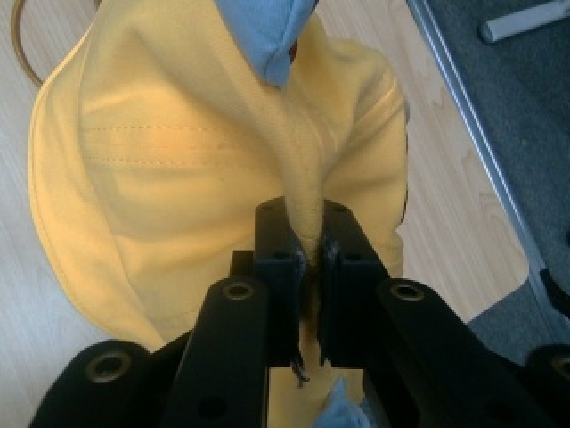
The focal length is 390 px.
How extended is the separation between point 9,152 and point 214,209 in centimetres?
28.8

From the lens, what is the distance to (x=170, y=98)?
12.4 centimetres

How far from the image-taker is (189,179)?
0.130 m

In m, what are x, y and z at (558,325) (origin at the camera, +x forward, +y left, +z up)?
(1.279, -0.867, -0.354)

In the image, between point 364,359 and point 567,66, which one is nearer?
point 364,359

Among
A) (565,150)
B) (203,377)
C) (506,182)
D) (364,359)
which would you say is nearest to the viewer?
(203,377)

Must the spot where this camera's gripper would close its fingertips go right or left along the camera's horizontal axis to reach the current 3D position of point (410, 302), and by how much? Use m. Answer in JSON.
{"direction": "right", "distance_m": 0.021}

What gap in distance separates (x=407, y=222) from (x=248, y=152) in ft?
1.138

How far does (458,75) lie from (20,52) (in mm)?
1266

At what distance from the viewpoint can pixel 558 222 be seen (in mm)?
1330

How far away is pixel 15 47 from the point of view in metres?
0.327

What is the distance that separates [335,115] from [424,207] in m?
0.365

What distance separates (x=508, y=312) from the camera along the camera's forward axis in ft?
4.034

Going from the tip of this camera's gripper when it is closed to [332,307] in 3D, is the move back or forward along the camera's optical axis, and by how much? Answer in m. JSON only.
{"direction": "back", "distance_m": 0.032}

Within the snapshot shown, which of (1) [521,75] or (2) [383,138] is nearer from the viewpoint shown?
(2) [383,138]

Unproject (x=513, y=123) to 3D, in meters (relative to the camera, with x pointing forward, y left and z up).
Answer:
(1.317, -0.752, 0.297)

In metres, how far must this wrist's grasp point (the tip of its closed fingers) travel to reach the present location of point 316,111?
0.035

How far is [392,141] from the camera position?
147mm

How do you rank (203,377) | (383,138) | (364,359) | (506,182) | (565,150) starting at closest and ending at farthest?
(203,377) → (364,359) → (383,138) → (506,182) → (565,150)

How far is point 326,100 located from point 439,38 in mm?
1356

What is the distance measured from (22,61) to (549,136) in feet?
5.026

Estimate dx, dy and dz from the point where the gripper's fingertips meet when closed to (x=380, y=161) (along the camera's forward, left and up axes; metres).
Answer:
(0.035, -0.034, 0.026)

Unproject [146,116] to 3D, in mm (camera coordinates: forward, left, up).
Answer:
(129, 47, 33)

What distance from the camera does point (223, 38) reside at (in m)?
0.086

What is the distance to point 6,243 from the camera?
310 millimetres

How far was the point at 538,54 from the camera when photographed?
1386 mm
